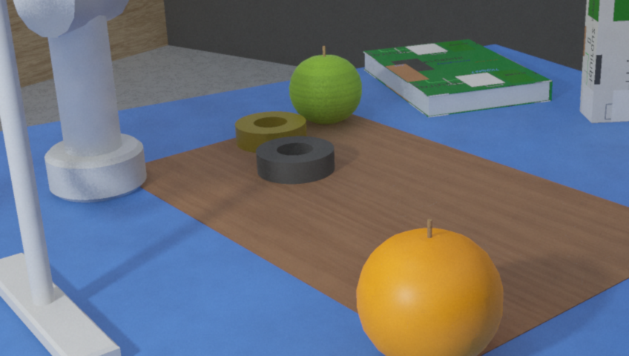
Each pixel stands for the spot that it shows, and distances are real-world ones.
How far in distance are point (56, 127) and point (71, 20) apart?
272 millimetres

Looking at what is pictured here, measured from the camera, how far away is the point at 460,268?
1.595ft

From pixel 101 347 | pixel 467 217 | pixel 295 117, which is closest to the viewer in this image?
pixel 101 347

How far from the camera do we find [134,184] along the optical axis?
77.7 cm

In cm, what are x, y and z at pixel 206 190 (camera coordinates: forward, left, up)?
(77.9, 9.0, -1.0)

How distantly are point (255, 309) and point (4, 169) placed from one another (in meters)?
0.366

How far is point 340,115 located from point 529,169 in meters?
0.200

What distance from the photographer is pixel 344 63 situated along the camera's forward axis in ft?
2.966

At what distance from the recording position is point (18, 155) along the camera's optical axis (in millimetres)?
546

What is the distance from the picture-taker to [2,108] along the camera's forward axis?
0.536 meters

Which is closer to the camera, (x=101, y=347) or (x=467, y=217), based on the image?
(x=101, y=347)

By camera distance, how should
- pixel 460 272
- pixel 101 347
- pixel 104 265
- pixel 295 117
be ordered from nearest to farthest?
pixel 460 272 → pixel 101 347 → pixel 104 265 → pixel 295 117

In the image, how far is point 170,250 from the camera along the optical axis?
2.221 feet

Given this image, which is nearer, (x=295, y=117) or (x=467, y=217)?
(x=467, y=217)

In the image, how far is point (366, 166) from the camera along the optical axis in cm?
81.4

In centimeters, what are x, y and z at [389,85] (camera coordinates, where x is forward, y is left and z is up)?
(103.8, -8.3, 10.2)

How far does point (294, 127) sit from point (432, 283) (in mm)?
401

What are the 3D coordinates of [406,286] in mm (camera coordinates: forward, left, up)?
(483, -48, -56)

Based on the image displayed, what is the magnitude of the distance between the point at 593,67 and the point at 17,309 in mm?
569

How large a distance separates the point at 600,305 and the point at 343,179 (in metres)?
0.272

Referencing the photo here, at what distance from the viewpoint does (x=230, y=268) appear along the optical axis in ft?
2.121

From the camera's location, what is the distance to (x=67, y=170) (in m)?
0.754
